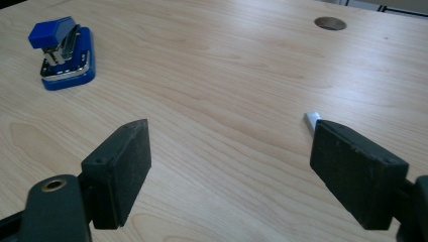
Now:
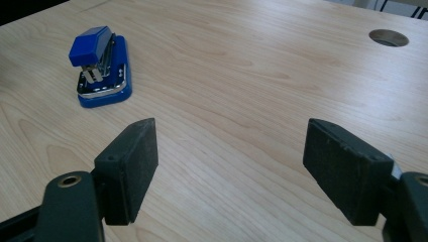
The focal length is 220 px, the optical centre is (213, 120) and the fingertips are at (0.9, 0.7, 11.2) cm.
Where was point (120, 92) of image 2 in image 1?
[83, 74]
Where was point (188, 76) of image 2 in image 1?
[149, 60]
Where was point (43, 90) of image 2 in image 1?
[8, 77]
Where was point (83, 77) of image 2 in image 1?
[46, 62]
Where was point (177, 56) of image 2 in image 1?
[139, 44]
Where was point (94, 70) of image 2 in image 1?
[55, 52]
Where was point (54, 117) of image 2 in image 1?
[17, 99]
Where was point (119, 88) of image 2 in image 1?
[81, 71]
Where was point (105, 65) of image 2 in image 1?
[68, 50]
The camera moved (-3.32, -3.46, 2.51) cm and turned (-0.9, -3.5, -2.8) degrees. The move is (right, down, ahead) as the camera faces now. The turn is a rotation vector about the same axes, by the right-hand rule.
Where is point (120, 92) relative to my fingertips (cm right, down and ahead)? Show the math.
Same point in image 1: (83, 74)
Lens distortion: small
With the camera's turn undone = (83, 74) rotated by (0.9, 3.5, 2.8) degrees = (102, 66)
Shift in y = 66 - 92 = -26 px
Pixels from centre = 66 - 120 = -54 px
Depth = (focal length * move down - pixels from centre * move ahead) / shift = (220 * (-3.46) - (-54) * 2.51) / (-26) = (-761.2 - (-135.54)) / (-26) = -625.66 / (-26) = 24.1 cm
Right of the camera = (x - centre x) * depth / focal length = (120 - 213) * 24.1 / 220 = -10.2 cm
Down from the camera = (y - centre y) * depth / focal length = (92 - 120) * 24.1 / 220 = -3.1 cm
From the fingertips = (right, down, depth) - fingertips = (-10.2, -3.1, 24.1) - (0.9, 0.7, 11.2) = (-11.1, -3.8, 12.9) cm
Would closing now pinch that exact spot? no
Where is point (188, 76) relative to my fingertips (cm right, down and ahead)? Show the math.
Same point in image 1: (149, 60)
Lens distortion: small
With the camera's turn undone = (149, 60) rotated by (0.9, 3.5, 2.8) degrees = (166, 55)
Shift in x = 166 - 188 = -22 px
Pixels from centre = 166 - 213 = -47 px
Depth = (focal length * move right - pixels from centre * move ahead) / shift = (220 * (-3.32) - (-47) * 2.51) / (-22) = (-730.4 - (-117.97)) / (-22) = -612.43 / (-22) = 27.8 cm
Right of the camera = (x - centre x) * depth / focal length = (188 - 213) * 27.8 / 220 = -3.2 cm
Down from the camera = (y - centre y) * depth / focal length = (76 - 120) * 27.8 / 220 = -5.6 cm
From the fingertips = (right, down, depth) - fingertips = (-3.2, -5.6, 27.8) - (0.9, 0.7, 11.2) = (-4.1, -6.3, 16.6) cm
Would closing now pinch that exact spot? no
